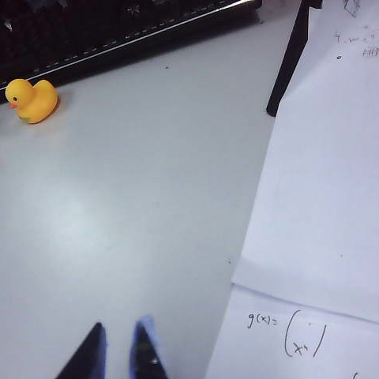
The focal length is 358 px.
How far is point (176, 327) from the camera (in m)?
0.19
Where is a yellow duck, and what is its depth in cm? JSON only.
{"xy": [33, 98], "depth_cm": 36.2}
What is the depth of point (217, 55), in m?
0.34
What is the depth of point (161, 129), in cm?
30.0
